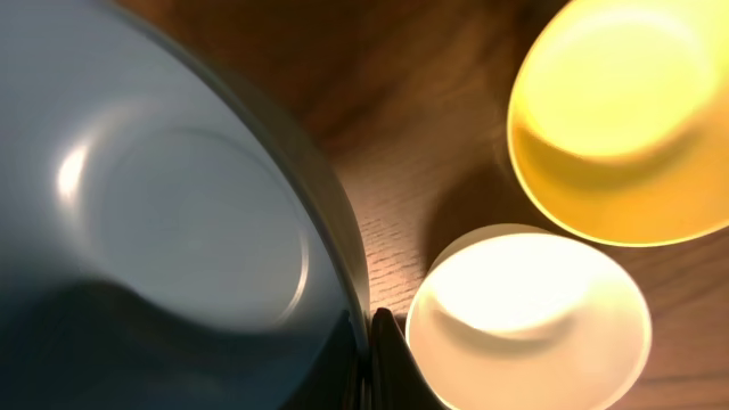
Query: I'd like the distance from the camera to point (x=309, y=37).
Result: 21.0 cm.
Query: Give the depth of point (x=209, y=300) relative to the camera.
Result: Maybe 15.8 cm.
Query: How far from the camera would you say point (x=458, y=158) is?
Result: Around 21.6 cm.
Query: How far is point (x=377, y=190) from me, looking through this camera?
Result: 23.0 cm.
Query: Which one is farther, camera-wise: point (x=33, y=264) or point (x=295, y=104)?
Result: Point (x=295, y=104) is farther.
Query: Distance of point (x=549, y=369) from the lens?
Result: Its depth is about 23.4 cm.
